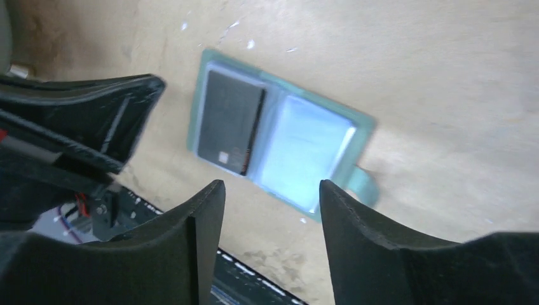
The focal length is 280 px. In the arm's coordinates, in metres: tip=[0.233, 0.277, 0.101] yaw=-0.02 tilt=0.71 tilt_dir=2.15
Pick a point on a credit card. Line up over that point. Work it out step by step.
Credit card: at (231, 120)
Going straight down, the gripper lands at: (319, 144)
Error right in the image: about -0.076 m
Error up in the image: about 0.015 m
Image right, in the arm's axes = (cos(yaw), sin(yaw)) = (cos(-0.02), sin(-0.02)) = (1.000, -0.020)
Image up, in the arm's axes = (-sin(yaw), cos(yaw)) = (0.020, 1.000)
Move = error right * image right + error up * image up = -0.076 * (1.000, -0.020) + 0.015 * (0.020, 1.000) = (-0.076, 0.017) m
Goal = tip + move = (0.233, 0.277) + (-0.076, 0.017) = (0.157, 0.294) m
Length of the move = sqrt((-0.076)^2 + 0.017^2) = 0.078 m
Lined up before the move (within 0.02 m)? 0.078 >= 0.02, so no
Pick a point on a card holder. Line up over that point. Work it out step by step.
Card holder: at (299, 146)
Going straight down, the gripper lands at: (319, 144)
Error right in the image: about -0.017 m
Error up in the image: about -0.004 m
Image right, in the arm's axes = (cos(yaw), sin(yaw)) = (cos(-0.02), sin(-0.02)) = (1.000, -0.020)
Image up, in the arm's axes = (-sin(yaw), cos(yaw)) = (0.020, 1.000)
Move = error right * image right + error up * image up = -0.017 * (1.000, -0.020) + (-0.004) * (0.020, 1.000) = (-0.017, -0.004) m
Goal = tip + move = (0.233, 0.277) + (-0.017, -0.004) = (0.216, 0.273) m
Length of the move = sqrt((-0.017)^2 + (-0.004)^2) = 0.017 m
Lined up before the move (within 0.02 m)? 0.017 < 0.02, so yes
